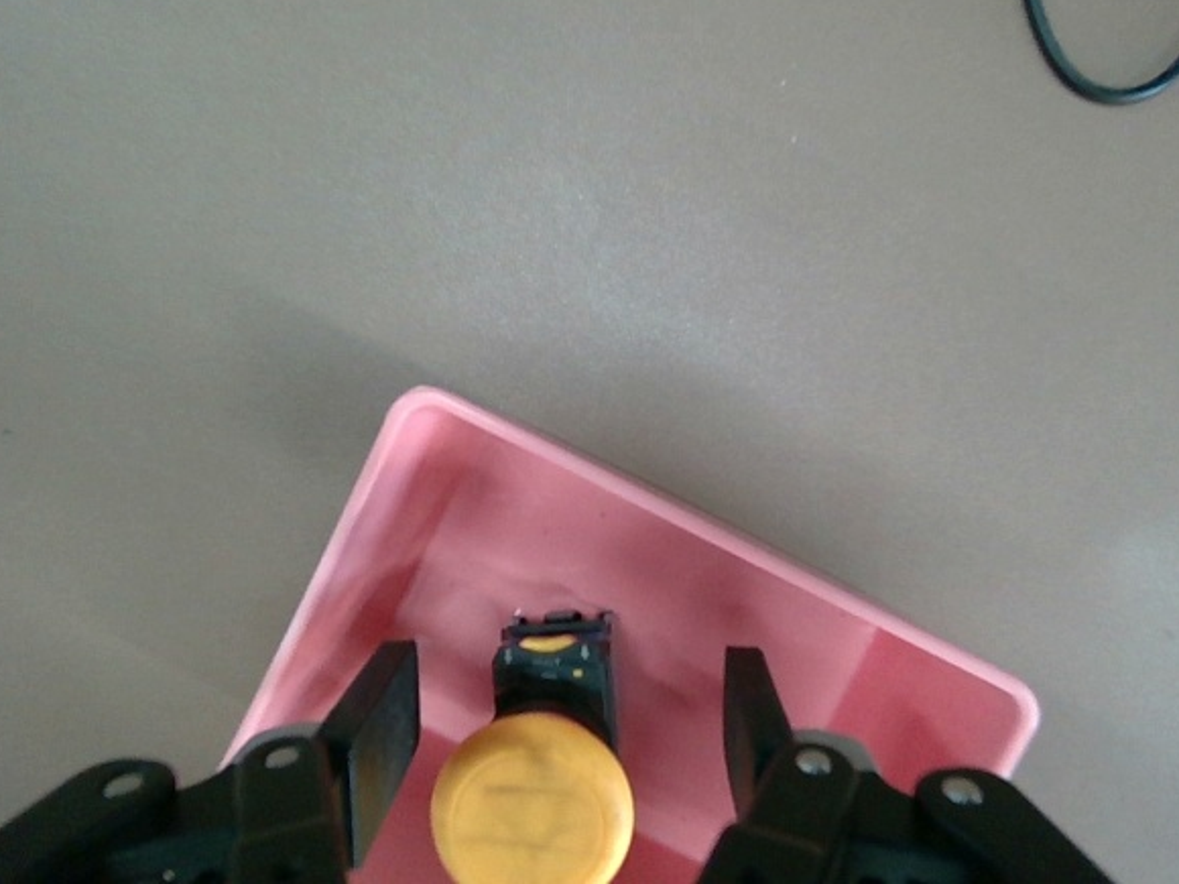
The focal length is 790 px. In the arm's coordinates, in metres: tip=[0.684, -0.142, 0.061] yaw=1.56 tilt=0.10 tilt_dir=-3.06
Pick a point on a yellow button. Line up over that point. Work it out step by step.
Yellow button: at (531, 803)
Spot straight below the gripper: (581, 647)
Gap right in the picture ≈ -0.008 m
Gap up in the picture ≈ -0.015 m
Picture right, in the arm's axes = (cos(yaw), sin(yaw)) = (cos(1.56), sin(1.56)) = (0.011, 1.000)
Picture up, in the arm's axes = (-sin(yaw), cos(yaw)) = (-1.000, 0.011)
Move = gap right · picture right + gap up · picture up = -0.008 · (0.011, 1.000) + (-0.015) · (-1.000, 0.011) = (0.015, -0.008) m
Goal = tip + move = (0.684, -0.142) + (0.015, -0.008) = (0.699, -0.150) m
Distance to move = √(0.015² + (-0.008)²) = 0.017 m
Already lined up (within 0.02 m)? 0.017 < 0.02, so yes
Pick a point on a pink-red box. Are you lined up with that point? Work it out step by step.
Pink-red box: at (684, 521)
Spot straight below the gripper: (581, 647)
Gap right in the picture ≈ 0.024 m
Gap up in the picture ≈ 0.031 m
Picture right, in the arm's axes = (cos(yaw), sin(yaw)) = (cos(1.56), sin(1.56)) = (0.011, 1.000)
Picture up, in the arm's axes = (-sin(yaw), cos(yaw)) = (-1.000, 0.011)
Move = gap right · picture right + gap up · picture up = 0.024 · (0.011, 1.000) + 0.031 · (-1.000, 0.011) = (-0.031, 0.024) m
Goal = tip + move = (0.684, -0.142) + (-0.031, 0.024) = (0.653, -0.118) m
Distance to move = √((-0.031)² + 0.024²) = 0.039 m
Lined up (within 0.02 m)? 0.039 ≥ 0.02, so no
